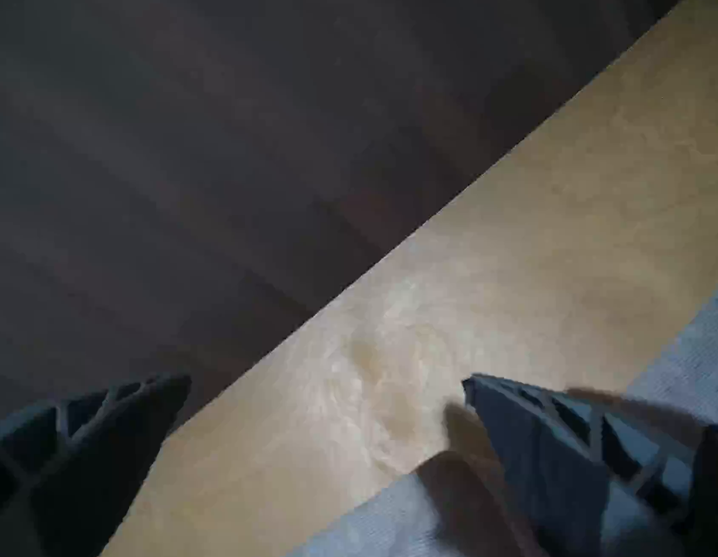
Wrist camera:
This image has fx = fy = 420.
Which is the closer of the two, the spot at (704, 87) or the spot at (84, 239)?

The spot at (704, 87), by the look of it.

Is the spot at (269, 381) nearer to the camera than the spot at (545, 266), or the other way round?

The spot at (545, 266), I think.

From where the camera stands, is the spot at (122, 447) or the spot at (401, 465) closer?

The spot at (122, 447).

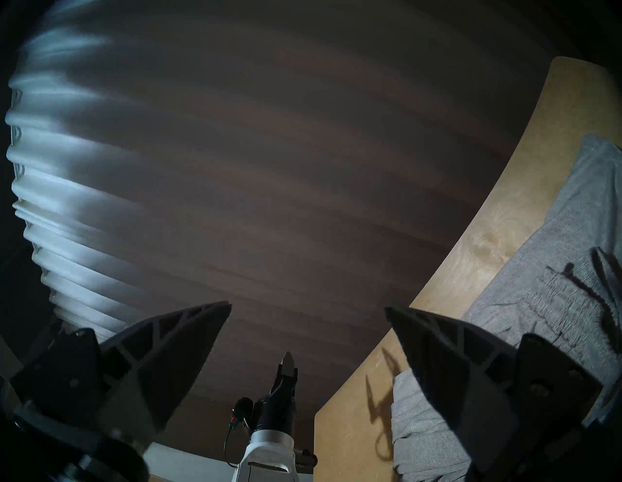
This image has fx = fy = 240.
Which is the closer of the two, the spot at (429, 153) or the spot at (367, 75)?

The spot at (367, 75), by the look of it.

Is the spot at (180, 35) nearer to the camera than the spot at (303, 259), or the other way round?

The spot at (180, 35), I think.

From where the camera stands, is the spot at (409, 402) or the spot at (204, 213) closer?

The spot at (409, 402).

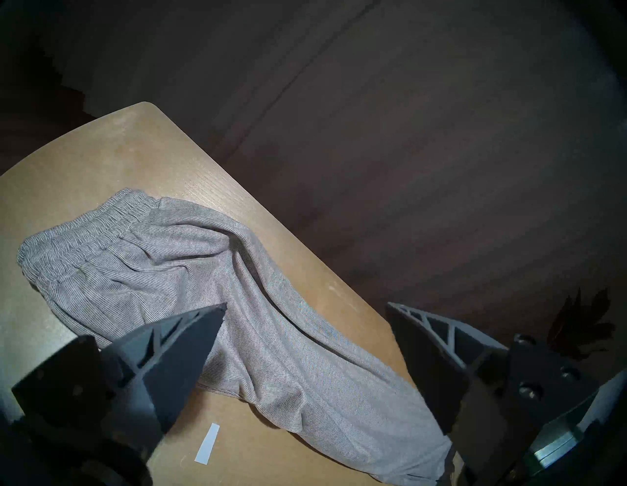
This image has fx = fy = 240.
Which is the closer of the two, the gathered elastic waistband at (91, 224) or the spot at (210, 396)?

The gathered elastic waistband at (91, 224), by the look of it.

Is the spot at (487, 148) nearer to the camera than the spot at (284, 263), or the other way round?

The spot at (284, 263), I think.

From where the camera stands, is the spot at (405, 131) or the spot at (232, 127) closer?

The spot at (405, 131).

